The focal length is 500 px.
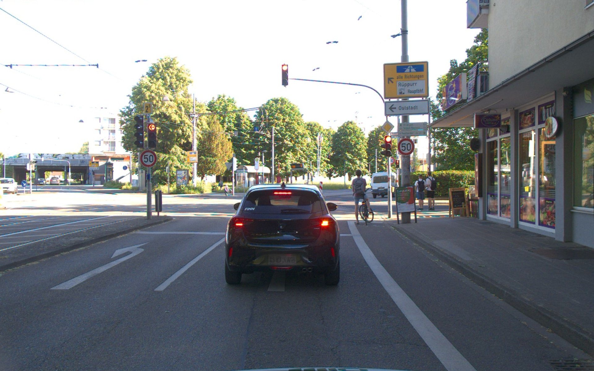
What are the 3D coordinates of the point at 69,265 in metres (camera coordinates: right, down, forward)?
(-4.09, 1.40, 8.80)

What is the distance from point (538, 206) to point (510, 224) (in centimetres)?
205

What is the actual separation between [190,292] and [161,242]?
5.62 meters

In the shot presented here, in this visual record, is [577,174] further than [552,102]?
No

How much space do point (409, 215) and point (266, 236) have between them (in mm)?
15358

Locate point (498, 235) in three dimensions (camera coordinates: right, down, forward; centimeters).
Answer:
(471, 122, 1193)

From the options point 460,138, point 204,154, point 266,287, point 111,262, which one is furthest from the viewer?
point 204,154

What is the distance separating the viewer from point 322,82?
20.8 m

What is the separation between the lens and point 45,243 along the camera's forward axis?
10810mm

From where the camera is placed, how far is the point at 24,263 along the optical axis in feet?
28.3

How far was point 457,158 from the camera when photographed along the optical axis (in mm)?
38880

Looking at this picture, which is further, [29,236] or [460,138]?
[460,138]

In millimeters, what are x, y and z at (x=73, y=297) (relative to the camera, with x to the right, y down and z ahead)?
(-2920, 1397, 6377)

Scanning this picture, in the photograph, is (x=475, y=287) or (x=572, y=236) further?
(x=572, y=236)

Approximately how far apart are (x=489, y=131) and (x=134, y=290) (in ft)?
43.4

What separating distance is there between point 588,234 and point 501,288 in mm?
4423

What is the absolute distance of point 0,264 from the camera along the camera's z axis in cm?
817

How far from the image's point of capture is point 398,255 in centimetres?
1025

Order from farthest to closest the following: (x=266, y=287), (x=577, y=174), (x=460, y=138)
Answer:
(x=460, y=138) > (x=577, y=174) > (x=266, y=287)

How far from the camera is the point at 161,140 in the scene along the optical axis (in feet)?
192

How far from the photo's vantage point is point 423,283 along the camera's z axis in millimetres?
7547

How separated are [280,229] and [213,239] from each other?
20.8 ft

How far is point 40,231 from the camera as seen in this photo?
14729mm
